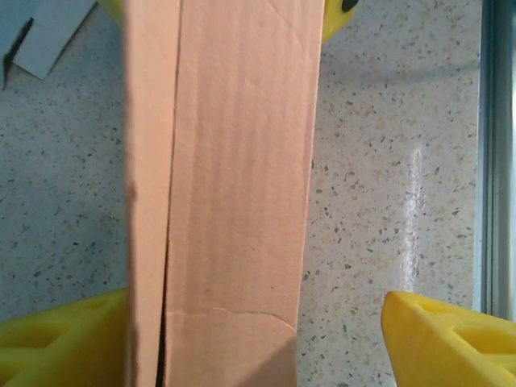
Compared with the fingertips, the box at (222, 72) sits off to the side by 0.3 in left.
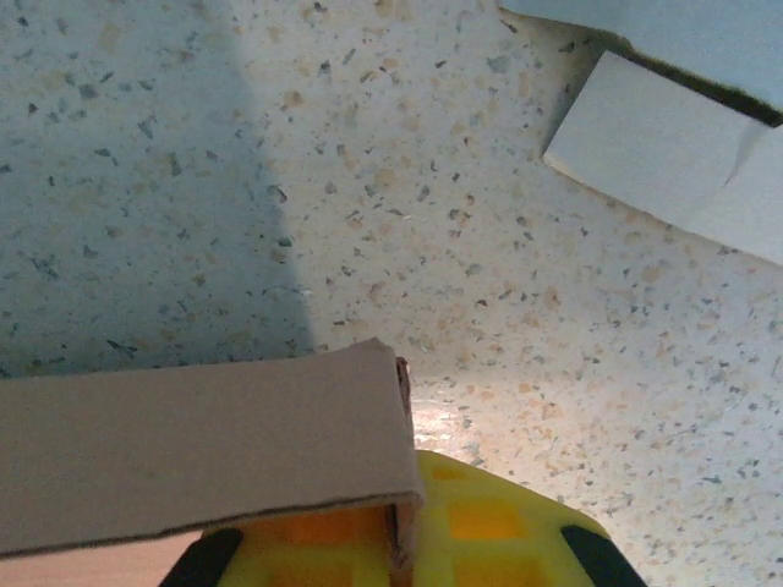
Compared with the fingertips, the paper box at (129, 455) sits off to the side by 1.6 in left.
